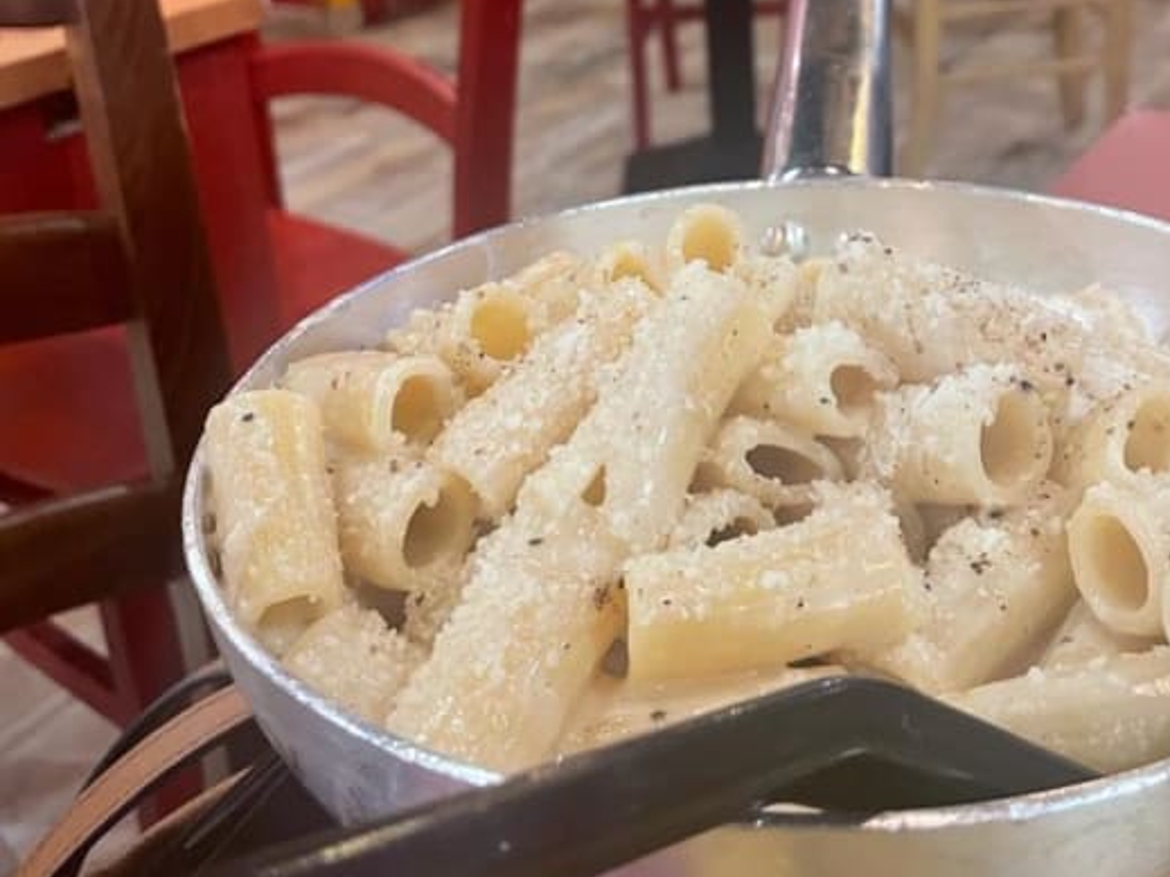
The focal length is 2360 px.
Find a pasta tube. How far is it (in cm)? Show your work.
Position in the image: (774, 594)
Endpoints: (627, 634), (907, 560)
Span in the image = √((907 - 627)² + (634 - 560)²) = 290 px
True span ≈ 4.9 cm
Depth = focal length × true span / span in the image = 2360 × 4.9 / 290 = 39.9 cm
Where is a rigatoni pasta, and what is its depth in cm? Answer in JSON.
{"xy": [776, 503], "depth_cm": 43.4}
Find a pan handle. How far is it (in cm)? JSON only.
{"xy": [837, 30], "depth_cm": 52.8}
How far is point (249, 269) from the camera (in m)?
0.763
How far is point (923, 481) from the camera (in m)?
0.425
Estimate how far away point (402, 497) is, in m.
0.425
